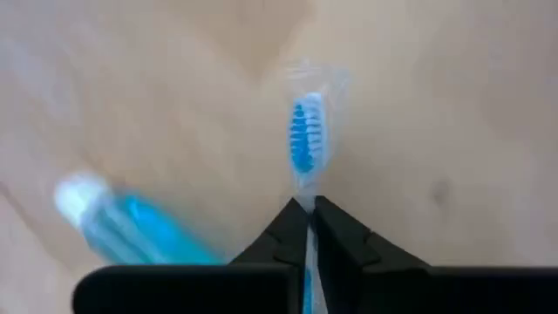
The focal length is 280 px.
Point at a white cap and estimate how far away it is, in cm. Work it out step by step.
Position in the image: (84, 187)
Edges: (62, 215), (94, 174)
Span in pixels = sqrt((94 - 62)^2 + (215 - 174)^2) = 52 px
Actual span: about 3.0 cm
Distance from the camera = focal length * actual span / span in pixels = 280 * 3.0 / 52 = 16.2 cm
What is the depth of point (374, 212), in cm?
11.7
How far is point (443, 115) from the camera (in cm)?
11.2
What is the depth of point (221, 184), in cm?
13.4
